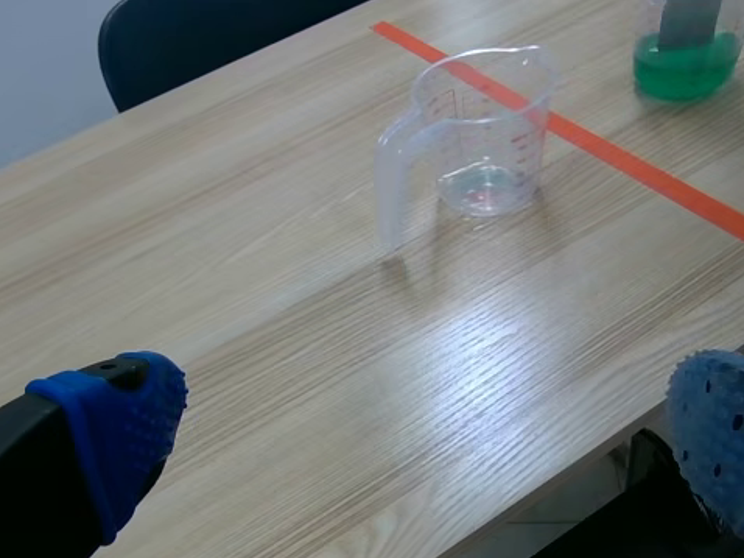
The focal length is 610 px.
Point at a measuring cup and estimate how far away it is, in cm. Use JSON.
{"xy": [483, 147], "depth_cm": 38.9}
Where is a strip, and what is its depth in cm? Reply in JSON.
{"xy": [738, 225], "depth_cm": 39.1}
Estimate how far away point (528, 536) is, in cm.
101.7
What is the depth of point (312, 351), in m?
0.392
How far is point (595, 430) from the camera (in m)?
0.321
